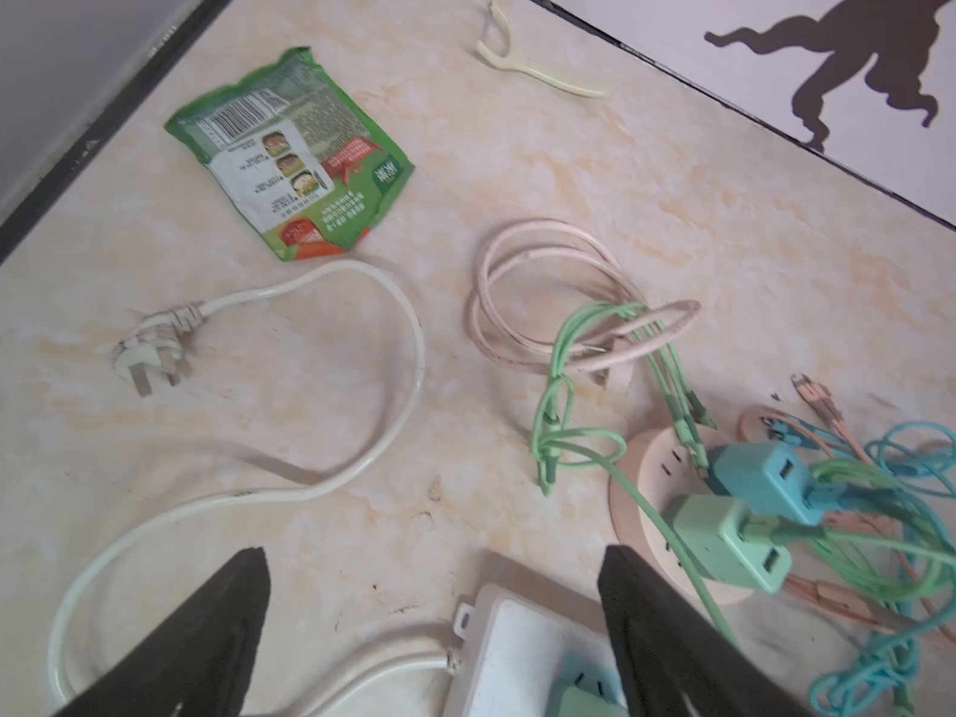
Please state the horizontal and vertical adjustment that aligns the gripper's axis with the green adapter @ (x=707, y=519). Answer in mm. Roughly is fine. right 151, then down 90
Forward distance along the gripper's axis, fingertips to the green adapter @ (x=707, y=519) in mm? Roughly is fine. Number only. 92
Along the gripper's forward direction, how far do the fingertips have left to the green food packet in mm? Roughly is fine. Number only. 253
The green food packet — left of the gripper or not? yes
